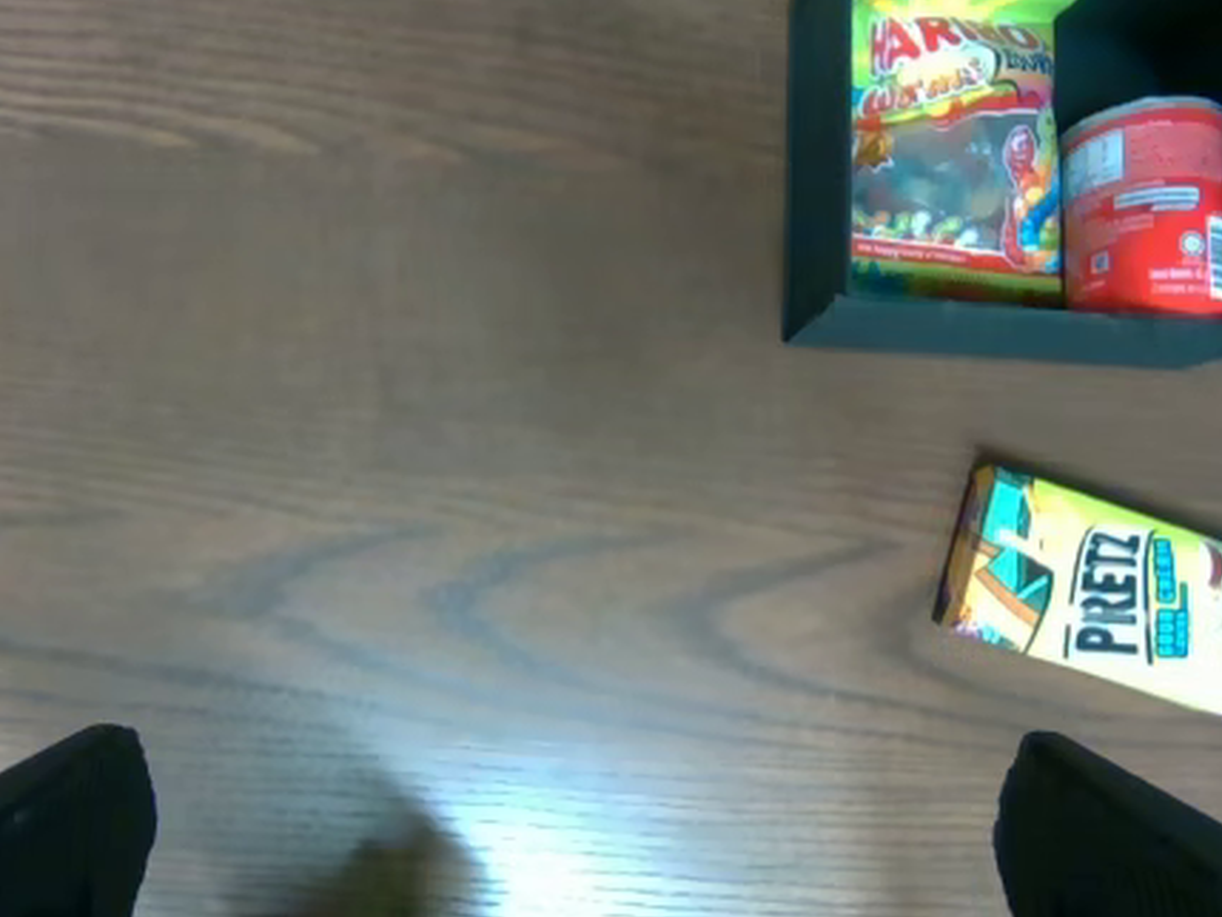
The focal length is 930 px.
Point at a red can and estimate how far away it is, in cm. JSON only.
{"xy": [1146, 149], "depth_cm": 40.1}
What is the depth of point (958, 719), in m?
0.44
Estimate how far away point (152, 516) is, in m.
0.43
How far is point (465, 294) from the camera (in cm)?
45.2
